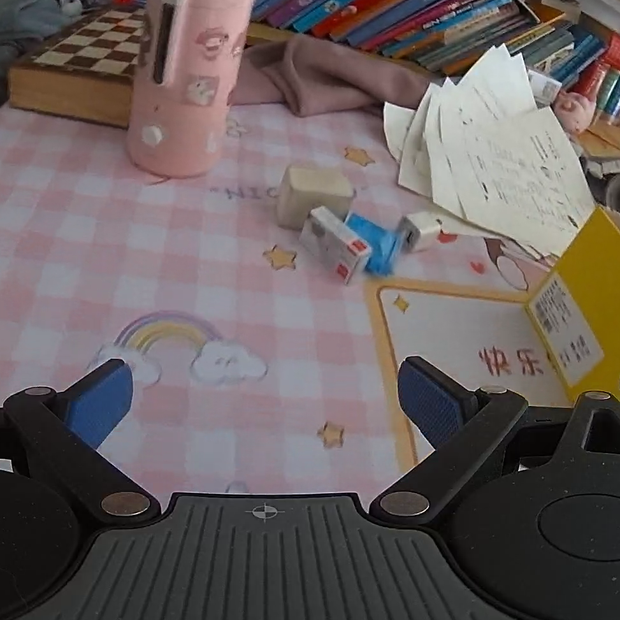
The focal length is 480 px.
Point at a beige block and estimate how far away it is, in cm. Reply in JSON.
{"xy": [315, 194], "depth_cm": 36.4}
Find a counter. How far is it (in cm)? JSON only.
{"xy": [23, 218], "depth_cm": 32.2}
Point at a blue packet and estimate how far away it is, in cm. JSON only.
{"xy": [372, 244], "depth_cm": 36.2}
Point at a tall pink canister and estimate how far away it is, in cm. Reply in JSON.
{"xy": [192, 78], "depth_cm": 33.8}
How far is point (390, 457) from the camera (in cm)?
25.5
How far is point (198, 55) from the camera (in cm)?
32.6
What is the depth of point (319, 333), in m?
0.312
